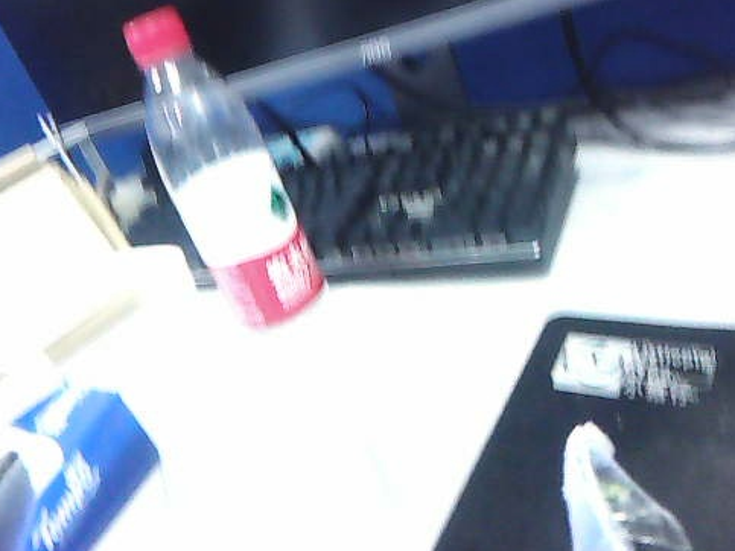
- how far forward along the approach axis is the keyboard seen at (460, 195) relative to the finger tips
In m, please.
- 0.339 meters
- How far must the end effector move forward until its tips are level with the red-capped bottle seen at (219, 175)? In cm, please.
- 27.2 centimeters
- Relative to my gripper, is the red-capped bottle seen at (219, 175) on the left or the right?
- left
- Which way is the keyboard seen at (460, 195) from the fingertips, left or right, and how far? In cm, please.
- right 6.9 centimeters
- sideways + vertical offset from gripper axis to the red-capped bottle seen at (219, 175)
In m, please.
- left 0.077 meters / down 0.115 meters
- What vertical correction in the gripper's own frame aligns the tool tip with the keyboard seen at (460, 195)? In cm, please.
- down 16.8 centimeters
